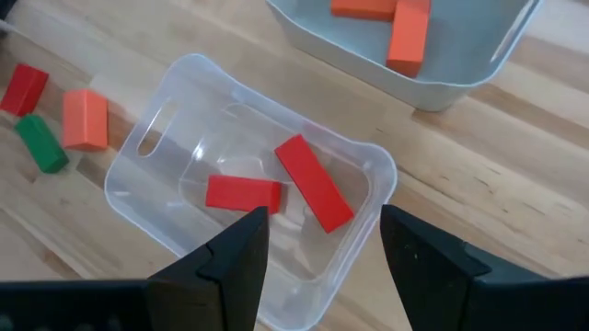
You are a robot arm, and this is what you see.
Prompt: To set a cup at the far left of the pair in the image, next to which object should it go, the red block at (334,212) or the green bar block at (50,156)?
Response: the green bar block

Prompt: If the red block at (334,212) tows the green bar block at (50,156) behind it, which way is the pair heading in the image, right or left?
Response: right

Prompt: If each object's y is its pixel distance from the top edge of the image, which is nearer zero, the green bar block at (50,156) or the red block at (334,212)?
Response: the green bar block

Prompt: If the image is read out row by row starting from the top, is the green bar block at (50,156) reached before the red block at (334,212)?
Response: yes

